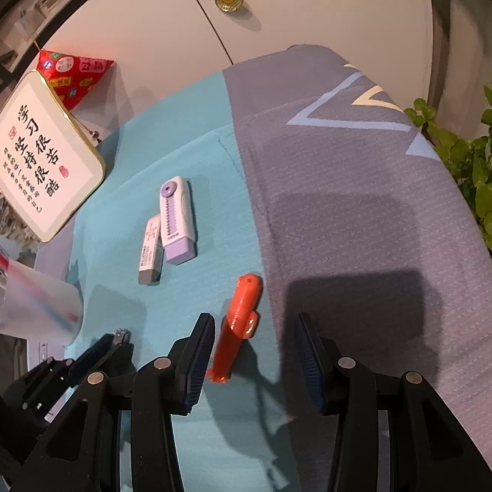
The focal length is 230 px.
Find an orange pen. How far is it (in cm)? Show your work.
Location: (239, 323)
Endpoints: (222, 324), (253, 335)
Apparent size = √((253 - 222)² + (335 - 324)²) = 33 px
Physical size ≈ 1.9 cm
Distance = focal length × physical size / apparent size = 230 × 1.9 / 33 = 13.2 cm
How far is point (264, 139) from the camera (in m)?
0.181
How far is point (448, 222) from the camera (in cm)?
11.0
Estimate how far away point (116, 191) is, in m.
0.237
